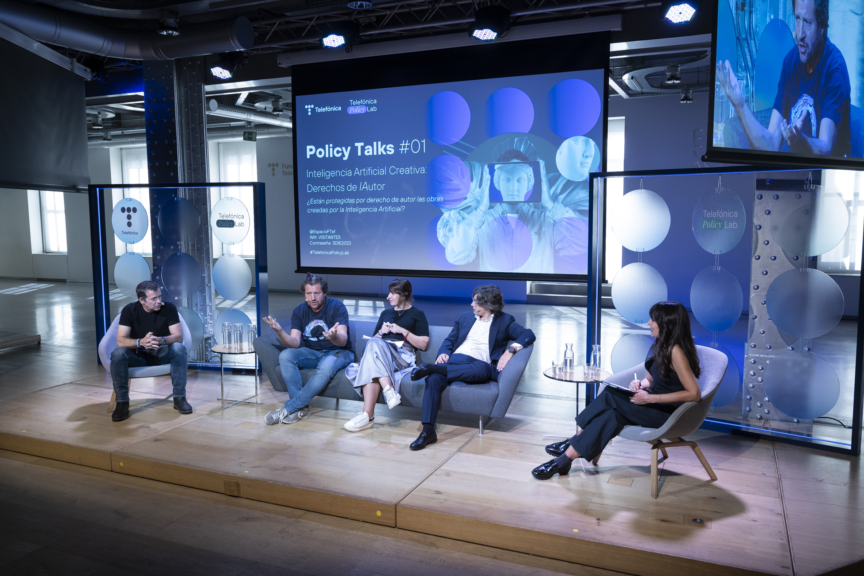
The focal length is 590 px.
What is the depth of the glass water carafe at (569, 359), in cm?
400.8
